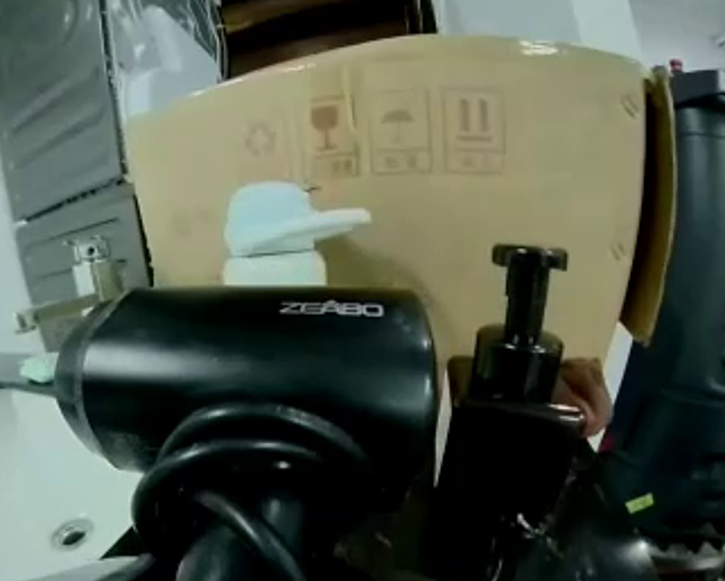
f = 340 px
Is the distance from the camera to the spot at pixel (30, 245) greater than the distance to the spot at pixel (236, 448)? Reply YES or NO.
YES
Is the distance from the camera to the spot at pixel (276, 159) greater than the distance to the spot at pixel (536, 410)? Reply YES or NO.
YES
Is the distance from the camera to the spot at pixel (132, 396) greater than the distance to the spot at pixel (188, 148)? Reply YES or NO.
NO
Range to the spot at pixel (127, 426)? In inches, please. A rough figure will do. Just the number.
3
